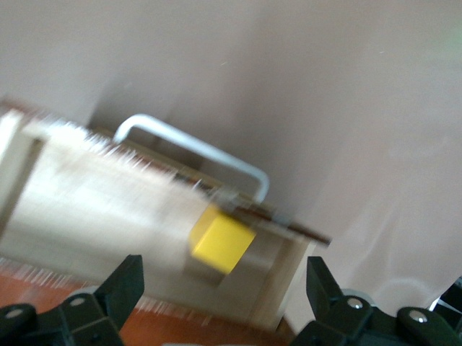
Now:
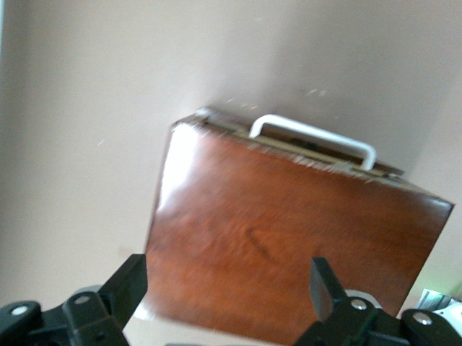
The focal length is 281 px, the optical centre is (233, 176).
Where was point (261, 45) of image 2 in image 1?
[131, 113]
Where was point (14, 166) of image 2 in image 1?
out of view
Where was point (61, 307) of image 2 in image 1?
on the gripper
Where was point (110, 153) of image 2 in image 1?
out of view
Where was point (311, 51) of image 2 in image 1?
[188, 130]
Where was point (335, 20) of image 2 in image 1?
[216, 104]
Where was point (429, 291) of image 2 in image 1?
out of view
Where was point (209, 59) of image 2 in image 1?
[63, 117]
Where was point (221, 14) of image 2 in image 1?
[86, 69]
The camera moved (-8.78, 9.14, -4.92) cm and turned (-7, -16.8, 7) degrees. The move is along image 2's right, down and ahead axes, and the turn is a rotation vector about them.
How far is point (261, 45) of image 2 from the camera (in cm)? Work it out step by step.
In image 1: (131, 113)
Lens distortion: small
Corrected for the turn = (131, 113) rotated by (7, 16.8, -7) degrees = (207, 89)
Disparity in x = 207 − 261 = -54 px
Pixels from centre = 207 − 233 = -26 px
Depth = (focal length × move right − pixels from centre × move ahead) / disparity = (281 × (-8.78) − (-26) × (-4.92)) / (-54) = (-2467.18 − 127.92) / (-54) = -2595.1 / (-54) = 48.1 cm
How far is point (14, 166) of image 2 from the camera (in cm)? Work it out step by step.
In image 1: out of view, so can't triangulate
Estimated depth ≈ 53.6 cm
